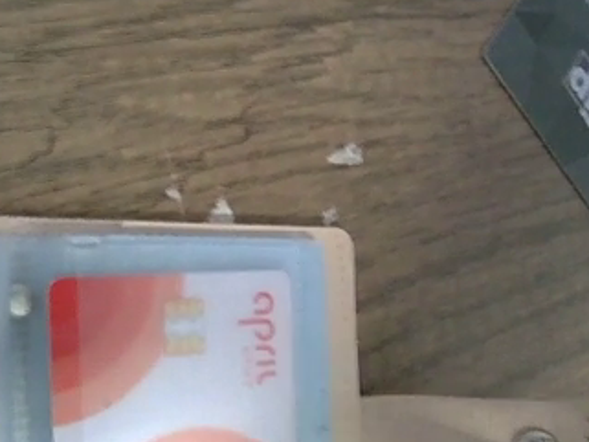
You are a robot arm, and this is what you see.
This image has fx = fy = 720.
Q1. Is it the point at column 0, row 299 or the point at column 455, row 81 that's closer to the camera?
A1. The point at column 0, row 299.

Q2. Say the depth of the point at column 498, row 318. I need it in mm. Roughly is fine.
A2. 206mm.

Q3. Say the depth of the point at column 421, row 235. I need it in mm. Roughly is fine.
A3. 193mm.

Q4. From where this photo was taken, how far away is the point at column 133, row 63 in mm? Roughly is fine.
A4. 152mm.

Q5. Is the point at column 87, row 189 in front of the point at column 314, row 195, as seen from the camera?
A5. Yes.

